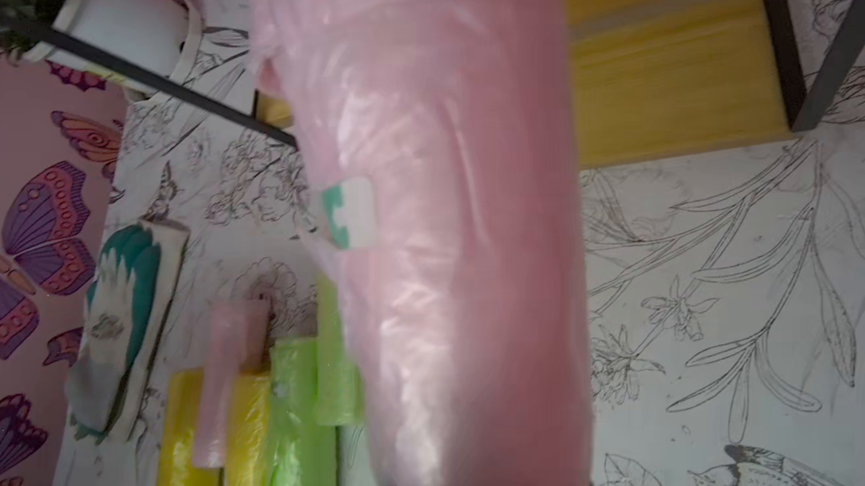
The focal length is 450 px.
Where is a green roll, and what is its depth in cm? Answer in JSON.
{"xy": [300, 483], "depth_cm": 35.2}
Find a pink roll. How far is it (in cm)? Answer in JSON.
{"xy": [238, 317], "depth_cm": 42.3}
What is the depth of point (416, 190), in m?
0.061
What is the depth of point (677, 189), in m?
0.311
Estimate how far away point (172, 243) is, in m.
0.556
